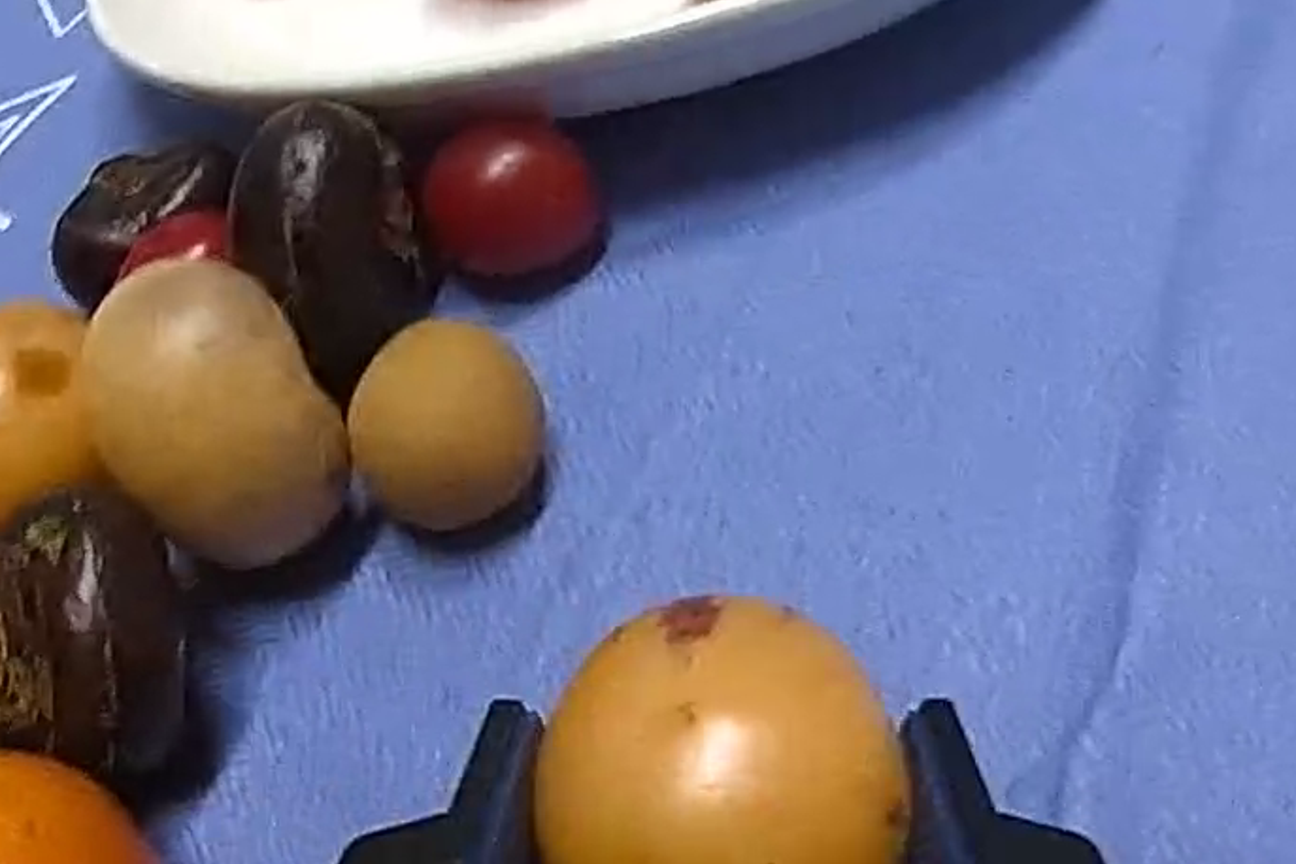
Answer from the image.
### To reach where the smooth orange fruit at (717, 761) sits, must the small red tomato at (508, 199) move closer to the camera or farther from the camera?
closer

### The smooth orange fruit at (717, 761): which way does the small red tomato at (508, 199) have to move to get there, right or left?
right

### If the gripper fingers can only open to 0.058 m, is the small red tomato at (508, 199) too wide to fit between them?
no

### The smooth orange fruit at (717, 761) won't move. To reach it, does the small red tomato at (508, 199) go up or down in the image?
down

